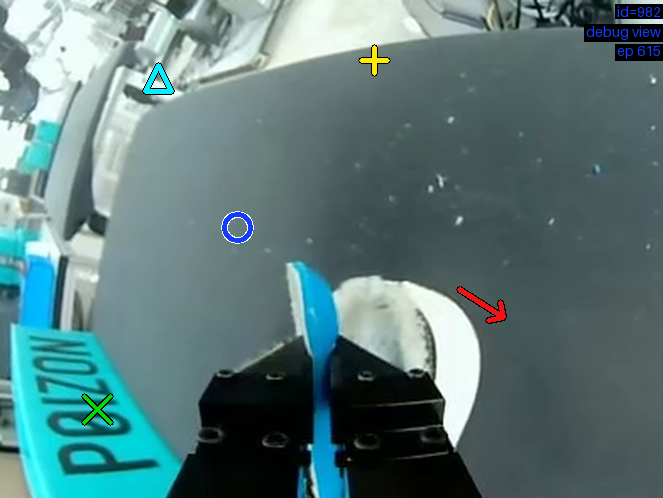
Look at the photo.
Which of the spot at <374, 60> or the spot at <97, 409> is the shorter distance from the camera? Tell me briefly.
The spot at <374, 60>.

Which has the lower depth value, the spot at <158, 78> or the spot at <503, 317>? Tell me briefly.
The spot at <503, 317>, it seems.

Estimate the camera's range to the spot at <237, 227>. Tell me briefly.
Roughly 29.0 cm from the viewpoint.

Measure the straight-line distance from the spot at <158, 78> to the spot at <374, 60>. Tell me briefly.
Around 300.6 cm.

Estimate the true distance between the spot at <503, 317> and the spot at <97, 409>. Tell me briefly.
About 42.5 cm, straight-line.

